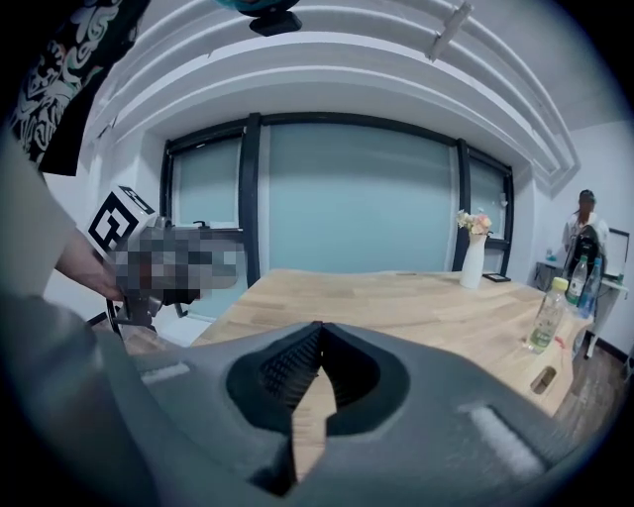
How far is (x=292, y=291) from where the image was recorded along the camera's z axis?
1.688ft

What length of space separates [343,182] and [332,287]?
2.437 ft

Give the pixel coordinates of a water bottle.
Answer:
[549, 314]

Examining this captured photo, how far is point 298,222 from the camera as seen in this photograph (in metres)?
1.03

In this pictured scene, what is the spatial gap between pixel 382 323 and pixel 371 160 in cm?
103.3

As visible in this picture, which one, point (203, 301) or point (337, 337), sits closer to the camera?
point (337, 337)

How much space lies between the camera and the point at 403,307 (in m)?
0.40

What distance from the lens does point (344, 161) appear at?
942mm

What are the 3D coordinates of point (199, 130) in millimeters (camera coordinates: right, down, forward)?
(-980, -996, 843)

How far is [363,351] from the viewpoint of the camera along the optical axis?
67 mm

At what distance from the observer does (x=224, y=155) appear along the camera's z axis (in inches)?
36.75

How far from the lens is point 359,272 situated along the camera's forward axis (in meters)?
1.08

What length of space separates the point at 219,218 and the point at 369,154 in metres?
1.21

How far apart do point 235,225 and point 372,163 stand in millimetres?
1098

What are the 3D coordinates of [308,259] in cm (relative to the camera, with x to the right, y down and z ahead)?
(-6.9, 6.8, 107.4)

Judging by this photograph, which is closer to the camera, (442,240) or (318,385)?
(318,385)

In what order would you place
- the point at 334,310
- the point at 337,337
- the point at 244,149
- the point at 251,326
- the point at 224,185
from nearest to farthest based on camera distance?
the point at 337,337
the point at 251,326
the point at 334,310
the point at 244,149
the point at 224,185

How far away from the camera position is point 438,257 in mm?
1049

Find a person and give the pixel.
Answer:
(585, 233)
